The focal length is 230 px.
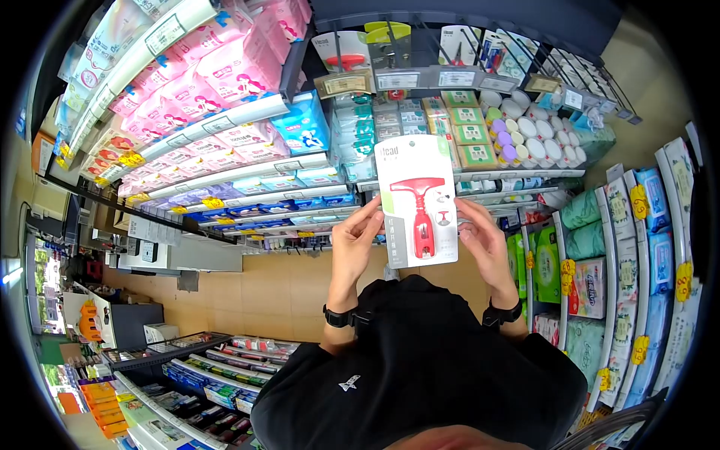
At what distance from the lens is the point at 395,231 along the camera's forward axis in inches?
15.26

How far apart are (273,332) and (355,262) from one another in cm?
160.4

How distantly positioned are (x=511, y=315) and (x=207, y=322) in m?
2.300

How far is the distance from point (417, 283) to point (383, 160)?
365 mm

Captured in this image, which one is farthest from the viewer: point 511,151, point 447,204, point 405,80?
point 511,151

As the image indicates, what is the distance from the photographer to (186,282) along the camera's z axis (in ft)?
6.265

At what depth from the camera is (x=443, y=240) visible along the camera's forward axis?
0.380 m

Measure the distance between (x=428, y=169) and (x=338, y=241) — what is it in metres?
0.186

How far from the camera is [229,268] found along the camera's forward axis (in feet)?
5.994

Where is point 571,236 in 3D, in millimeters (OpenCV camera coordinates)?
(974, 54, 700)

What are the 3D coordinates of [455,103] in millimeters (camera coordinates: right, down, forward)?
(318, -387, 619)

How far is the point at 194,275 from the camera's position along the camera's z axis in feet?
6.127

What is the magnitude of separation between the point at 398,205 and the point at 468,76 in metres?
0.242

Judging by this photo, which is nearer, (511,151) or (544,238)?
(511,151)

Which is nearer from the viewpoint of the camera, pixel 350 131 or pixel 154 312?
pixel 350 131

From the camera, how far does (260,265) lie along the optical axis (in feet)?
5.641

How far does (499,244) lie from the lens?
11.99 inches

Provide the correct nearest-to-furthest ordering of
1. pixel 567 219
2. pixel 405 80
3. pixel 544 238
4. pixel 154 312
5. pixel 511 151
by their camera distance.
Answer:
pixel 405 80 < pixel 511 151 < pixel 567 219 < pixel 544 238 < pixel 154 312

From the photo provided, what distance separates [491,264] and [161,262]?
158.1 cm

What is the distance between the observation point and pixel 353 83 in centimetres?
29.8

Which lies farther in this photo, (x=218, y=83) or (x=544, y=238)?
(x=544, y=238)

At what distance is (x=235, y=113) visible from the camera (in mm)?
306

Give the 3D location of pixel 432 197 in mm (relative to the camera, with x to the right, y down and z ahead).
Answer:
(126, -44, 369)
